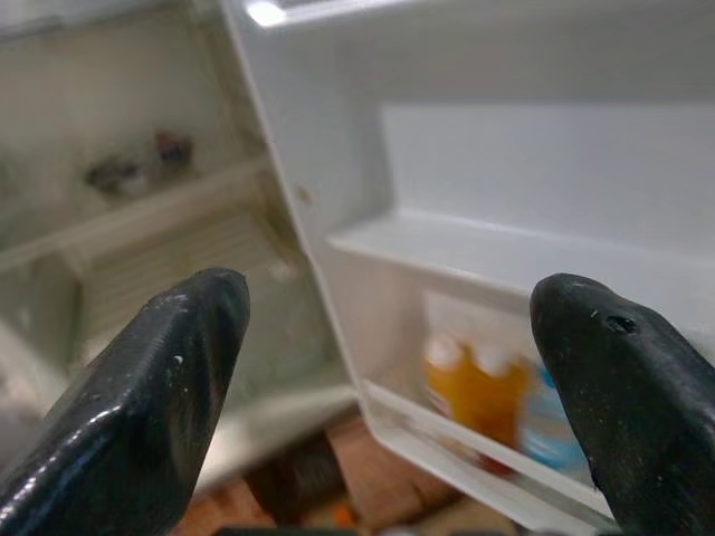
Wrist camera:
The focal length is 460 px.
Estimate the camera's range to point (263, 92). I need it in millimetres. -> Roughly 346 mm.
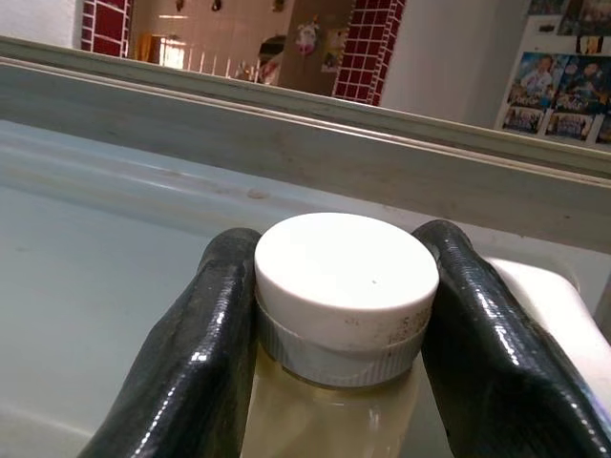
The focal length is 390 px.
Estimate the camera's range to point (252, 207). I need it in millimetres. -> Roughly 149 mm.
